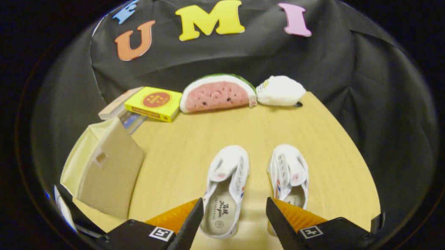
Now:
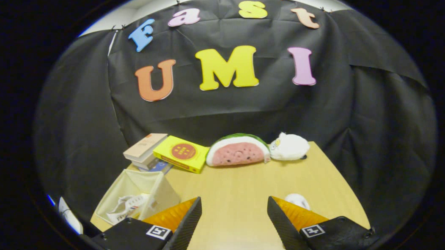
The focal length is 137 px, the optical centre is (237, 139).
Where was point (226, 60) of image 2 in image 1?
[209, 12]
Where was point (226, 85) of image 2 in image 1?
[207, 33]
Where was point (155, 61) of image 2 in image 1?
[134, 26]
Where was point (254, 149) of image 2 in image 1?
[236, 89]
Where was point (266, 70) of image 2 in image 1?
[253, 20]
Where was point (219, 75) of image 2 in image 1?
[200, 25]
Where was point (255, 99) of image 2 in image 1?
[241, 44]
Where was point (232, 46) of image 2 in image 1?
[215, 1]
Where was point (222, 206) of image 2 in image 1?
[190, 159]
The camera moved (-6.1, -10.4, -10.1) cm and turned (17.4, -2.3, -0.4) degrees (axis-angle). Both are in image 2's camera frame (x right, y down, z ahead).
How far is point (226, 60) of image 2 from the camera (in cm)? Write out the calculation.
Match in image 1: (209, 12)
Lens distortion: too large to triangulate
Estimated depth ≈ 66.7 cm
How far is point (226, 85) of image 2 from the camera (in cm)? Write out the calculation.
Match in image 1: (207, 33)
Lens distortion: too large to triangulate
Estimated depth ≈ 74.0 cm
